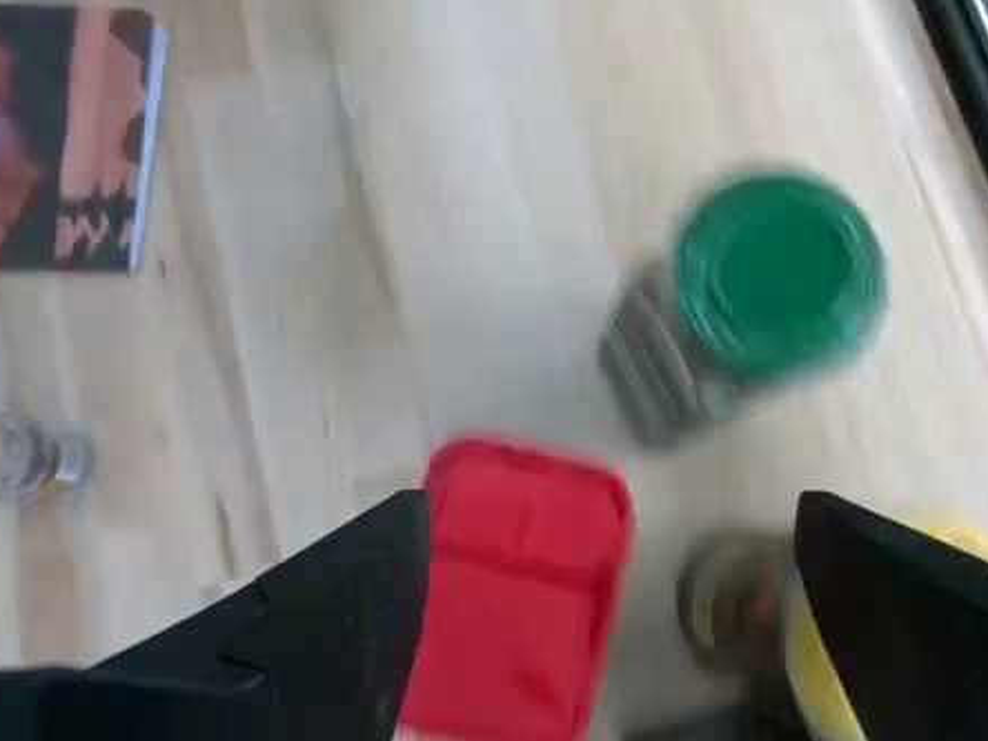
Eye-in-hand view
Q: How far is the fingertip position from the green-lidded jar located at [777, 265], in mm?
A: Approximately 72 mm
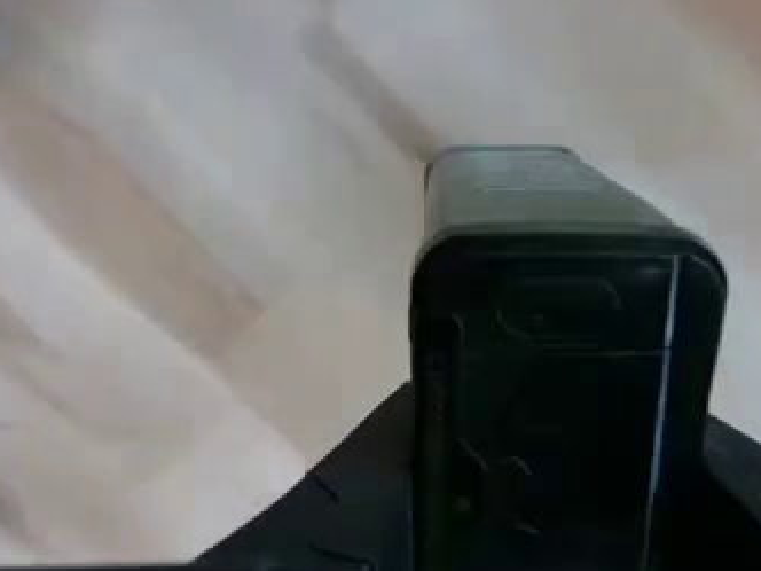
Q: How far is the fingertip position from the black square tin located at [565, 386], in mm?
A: Approximately 37 mm
